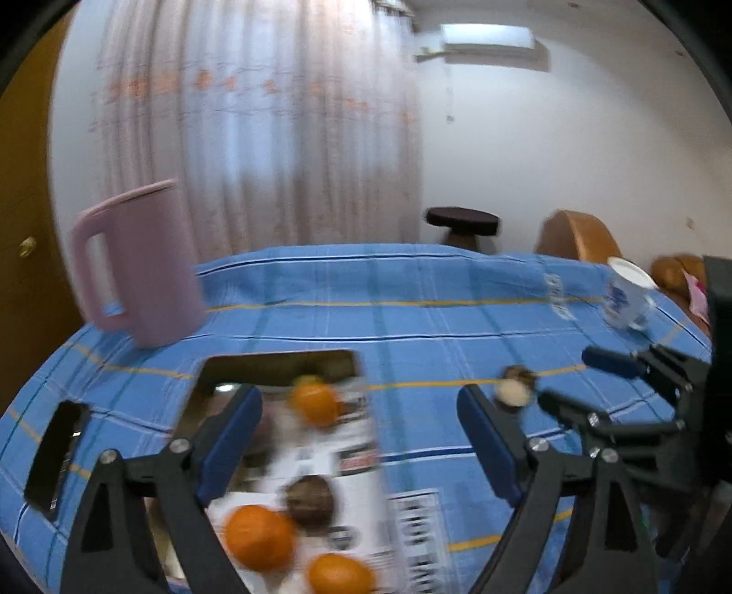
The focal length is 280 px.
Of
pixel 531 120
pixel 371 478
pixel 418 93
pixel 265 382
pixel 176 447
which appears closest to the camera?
pixel 176 447

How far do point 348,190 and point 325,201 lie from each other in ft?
0.937

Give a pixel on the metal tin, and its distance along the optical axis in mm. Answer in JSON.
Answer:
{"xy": [275, 359], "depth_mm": 241}

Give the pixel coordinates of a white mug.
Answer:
(627,295)

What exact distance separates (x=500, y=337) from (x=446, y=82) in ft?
8.647

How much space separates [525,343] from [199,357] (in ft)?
1.322

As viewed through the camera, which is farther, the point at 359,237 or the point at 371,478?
the point at 359,237

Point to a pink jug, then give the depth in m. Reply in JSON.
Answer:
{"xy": [137, 270], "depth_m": 0.266}

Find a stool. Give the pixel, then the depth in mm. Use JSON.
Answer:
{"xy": [462, 222], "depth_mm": 1875}

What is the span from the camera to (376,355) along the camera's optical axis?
302mm

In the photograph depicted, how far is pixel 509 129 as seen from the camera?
176.1 cm

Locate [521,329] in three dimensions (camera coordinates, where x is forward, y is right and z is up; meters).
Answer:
(0.333, 0.222, -0.023)

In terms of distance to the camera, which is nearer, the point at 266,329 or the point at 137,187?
the point at 266,329

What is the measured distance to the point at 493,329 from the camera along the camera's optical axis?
0.337m

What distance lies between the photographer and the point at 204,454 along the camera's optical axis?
6.8cm

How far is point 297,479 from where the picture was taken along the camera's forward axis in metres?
0.161

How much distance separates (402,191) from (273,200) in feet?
4.405

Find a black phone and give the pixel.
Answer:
(55,453)

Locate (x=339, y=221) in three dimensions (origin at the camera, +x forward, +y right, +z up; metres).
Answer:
(1.553, -0.110, 0.524)

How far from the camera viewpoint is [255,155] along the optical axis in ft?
3.331

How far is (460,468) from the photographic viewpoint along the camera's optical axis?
7.03 inches

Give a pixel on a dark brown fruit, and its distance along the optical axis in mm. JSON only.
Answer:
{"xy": [309, 501], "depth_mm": 141}

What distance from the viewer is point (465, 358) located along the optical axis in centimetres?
29.0
